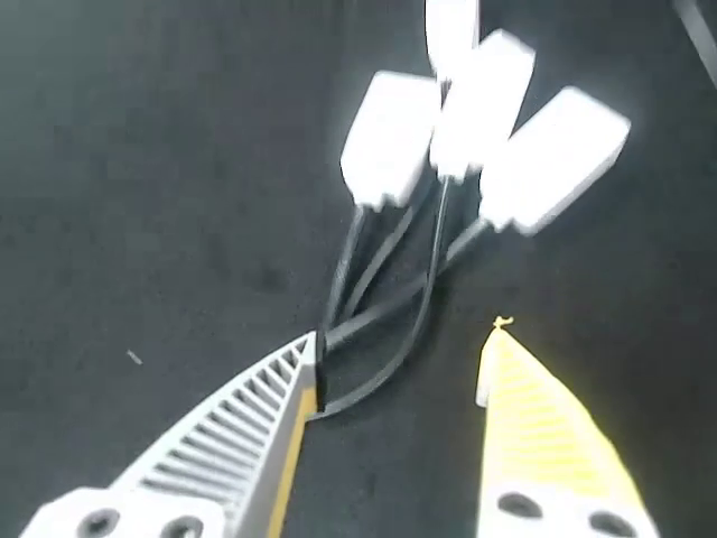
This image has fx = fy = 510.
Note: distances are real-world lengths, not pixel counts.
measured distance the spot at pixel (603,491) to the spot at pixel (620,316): 11.5 cm
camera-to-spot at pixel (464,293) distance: 19.2 cm
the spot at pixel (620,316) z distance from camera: 17.9 cm
